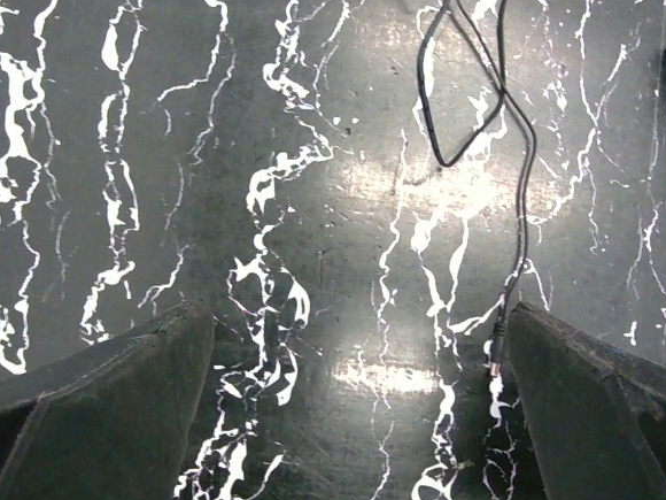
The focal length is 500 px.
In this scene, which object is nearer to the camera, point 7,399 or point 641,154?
point 7,399

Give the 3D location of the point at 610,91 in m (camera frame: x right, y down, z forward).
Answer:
(0.188, -0.108, 0.322)

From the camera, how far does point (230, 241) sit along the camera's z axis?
317 mm

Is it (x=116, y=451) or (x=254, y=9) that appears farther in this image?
(x=254, y=9)

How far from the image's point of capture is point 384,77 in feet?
1.05

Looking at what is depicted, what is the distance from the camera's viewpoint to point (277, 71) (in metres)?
0.32

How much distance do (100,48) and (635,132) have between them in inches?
13.86

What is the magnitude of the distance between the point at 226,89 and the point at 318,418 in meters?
0.22

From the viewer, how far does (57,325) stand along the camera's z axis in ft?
1.03

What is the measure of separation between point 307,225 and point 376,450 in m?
0.15

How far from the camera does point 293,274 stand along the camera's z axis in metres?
0.32

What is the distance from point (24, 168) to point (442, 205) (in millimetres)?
260

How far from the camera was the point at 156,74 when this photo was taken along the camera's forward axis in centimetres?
31.6

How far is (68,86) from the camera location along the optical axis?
314 mm

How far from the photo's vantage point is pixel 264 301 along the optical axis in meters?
0.32

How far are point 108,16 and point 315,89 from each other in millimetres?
134

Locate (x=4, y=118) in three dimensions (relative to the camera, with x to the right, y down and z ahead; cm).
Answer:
(-20.0, -8.0, 31.4)

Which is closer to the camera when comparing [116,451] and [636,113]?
[116,451]

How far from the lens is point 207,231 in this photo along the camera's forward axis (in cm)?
31.7

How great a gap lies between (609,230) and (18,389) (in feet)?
1.11

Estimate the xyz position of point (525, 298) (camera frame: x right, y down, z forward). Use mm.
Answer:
(128, 32, 321)
